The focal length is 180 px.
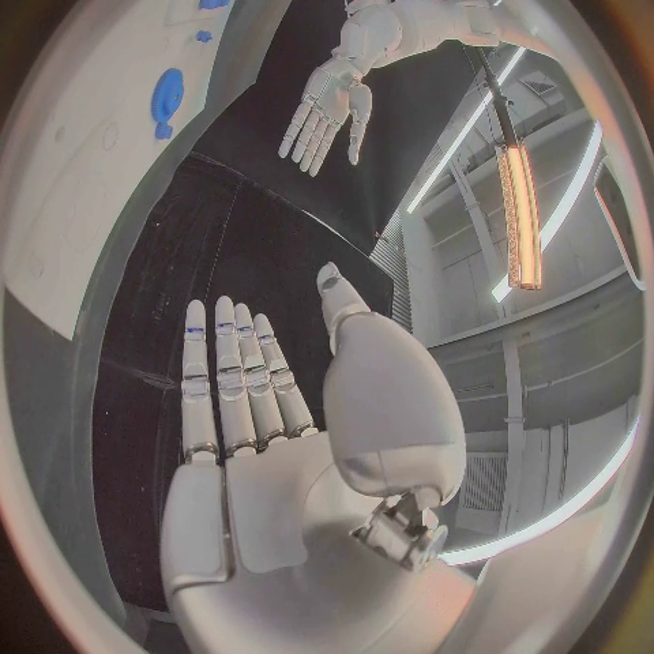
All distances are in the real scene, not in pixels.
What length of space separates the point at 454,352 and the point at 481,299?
68.2 cm

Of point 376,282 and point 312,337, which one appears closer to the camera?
point 312,337

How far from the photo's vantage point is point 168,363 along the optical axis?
1.945 ft

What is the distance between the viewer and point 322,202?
38.41 inches

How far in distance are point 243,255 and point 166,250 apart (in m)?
0.343

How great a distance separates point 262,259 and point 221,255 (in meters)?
0.189

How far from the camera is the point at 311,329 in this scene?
897 mm

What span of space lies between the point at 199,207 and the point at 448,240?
2.855 m

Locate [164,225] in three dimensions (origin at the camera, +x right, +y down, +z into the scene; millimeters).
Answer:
(-668, -347, 571)

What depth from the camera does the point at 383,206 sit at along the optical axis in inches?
42.14

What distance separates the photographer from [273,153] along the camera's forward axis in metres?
0.726

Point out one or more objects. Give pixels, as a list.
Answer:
- gear [166,100]

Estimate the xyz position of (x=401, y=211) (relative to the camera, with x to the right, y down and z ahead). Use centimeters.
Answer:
(98.5, -113.4, 198.0)

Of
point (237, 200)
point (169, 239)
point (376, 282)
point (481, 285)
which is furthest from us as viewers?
point (481, 285)

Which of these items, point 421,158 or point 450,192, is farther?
point 450,192

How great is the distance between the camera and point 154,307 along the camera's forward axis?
0.559 meters

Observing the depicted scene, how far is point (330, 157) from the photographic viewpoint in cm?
79.0

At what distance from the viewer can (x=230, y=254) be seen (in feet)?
2.426
